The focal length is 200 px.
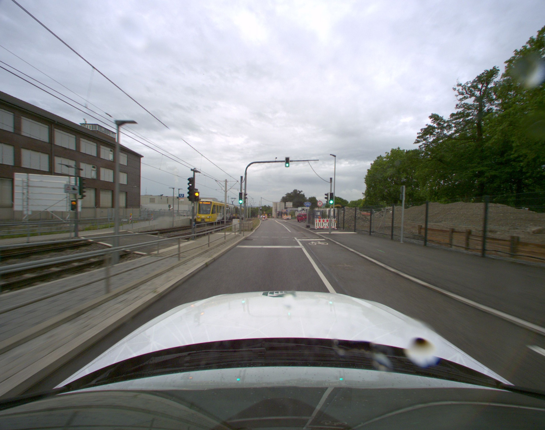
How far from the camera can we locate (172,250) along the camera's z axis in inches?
350

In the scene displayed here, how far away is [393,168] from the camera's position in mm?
67908

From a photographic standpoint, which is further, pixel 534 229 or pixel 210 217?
pixel 210 217

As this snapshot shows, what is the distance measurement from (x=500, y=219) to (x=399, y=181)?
55434 millimetres

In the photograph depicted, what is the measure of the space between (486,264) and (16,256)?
52.8ft

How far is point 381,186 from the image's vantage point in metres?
69.7

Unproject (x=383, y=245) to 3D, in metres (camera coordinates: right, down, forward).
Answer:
(5.06, 1.46, 9.62)

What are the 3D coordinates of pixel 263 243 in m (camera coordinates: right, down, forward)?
(-0.65, 1.54, 10.78)

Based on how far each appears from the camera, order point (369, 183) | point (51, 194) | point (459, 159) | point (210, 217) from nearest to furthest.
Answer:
point (51, 194) → point (210, 217) → point (459, 159) → point (369, 183)

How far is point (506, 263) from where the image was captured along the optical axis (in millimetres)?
5945

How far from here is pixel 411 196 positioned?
78302 millimetres

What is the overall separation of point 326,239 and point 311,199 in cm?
960

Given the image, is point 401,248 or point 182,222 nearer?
point 401,248

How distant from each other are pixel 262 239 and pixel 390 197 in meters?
73.5

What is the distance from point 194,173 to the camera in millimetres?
12317

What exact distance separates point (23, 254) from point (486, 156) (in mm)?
51446

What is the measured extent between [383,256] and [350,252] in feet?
4.13

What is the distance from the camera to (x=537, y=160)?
23316mm

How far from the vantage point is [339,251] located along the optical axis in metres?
8.15

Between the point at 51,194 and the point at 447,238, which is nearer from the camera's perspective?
the point at 447,238

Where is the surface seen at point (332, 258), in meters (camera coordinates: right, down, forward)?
(1.94, 1.50, 6.99)

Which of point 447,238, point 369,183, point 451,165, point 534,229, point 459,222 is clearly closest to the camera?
point 447,238

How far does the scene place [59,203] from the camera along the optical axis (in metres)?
17.6
